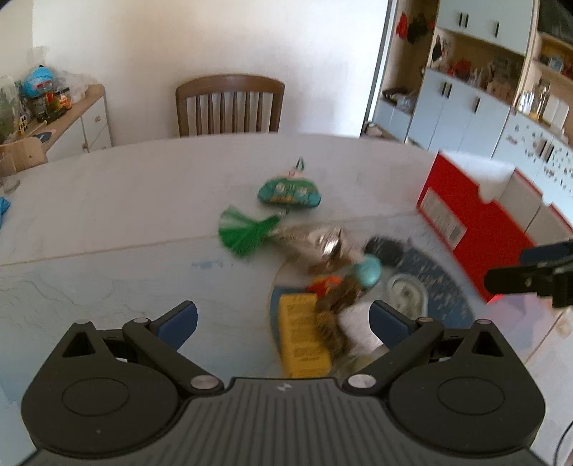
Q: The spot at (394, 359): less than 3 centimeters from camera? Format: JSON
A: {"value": false}
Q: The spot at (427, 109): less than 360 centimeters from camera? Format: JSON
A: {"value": true}
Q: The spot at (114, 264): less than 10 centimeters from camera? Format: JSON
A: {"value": false}
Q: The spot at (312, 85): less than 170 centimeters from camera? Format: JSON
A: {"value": true}
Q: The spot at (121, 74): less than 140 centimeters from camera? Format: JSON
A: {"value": true}
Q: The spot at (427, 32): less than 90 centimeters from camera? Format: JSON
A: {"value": false}
